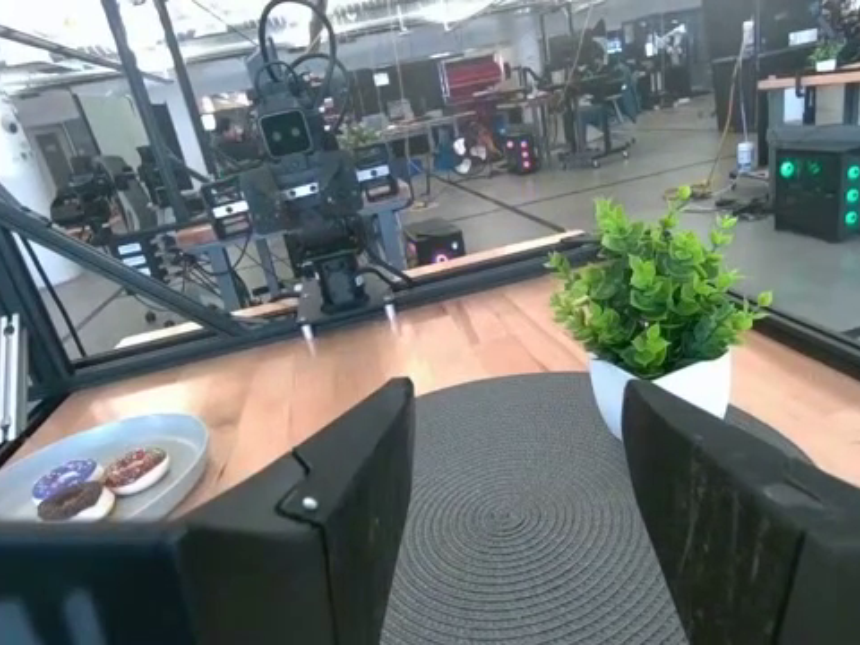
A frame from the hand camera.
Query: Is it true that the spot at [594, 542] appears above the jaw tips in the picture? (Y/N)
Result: N.
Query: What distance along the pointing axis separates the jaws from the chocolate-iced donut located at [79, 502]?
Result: 25.0 centimetres.
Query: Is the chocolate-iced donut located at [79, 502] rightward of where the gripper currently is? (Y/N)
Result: N.
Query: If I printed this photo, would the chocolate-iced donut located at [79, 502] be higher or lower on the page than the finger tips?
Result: Lower.
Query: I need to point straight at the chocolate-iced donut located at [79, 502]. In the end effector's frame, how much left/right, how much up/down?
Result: Left 29.1 centimetres and down 21.3 centimetres.
